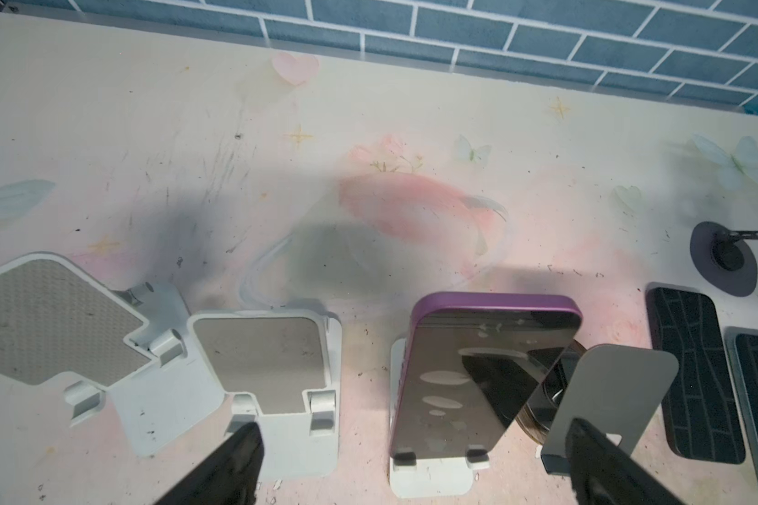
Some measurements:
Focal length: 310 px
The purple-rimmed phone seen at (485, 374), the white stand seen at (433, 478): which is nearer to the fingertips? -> purple-rimmed phone
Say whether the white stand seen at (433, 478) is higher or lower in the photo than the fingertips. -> lower
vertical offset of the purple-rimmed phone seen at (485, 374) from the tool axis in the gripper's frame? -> down by 0.023 m
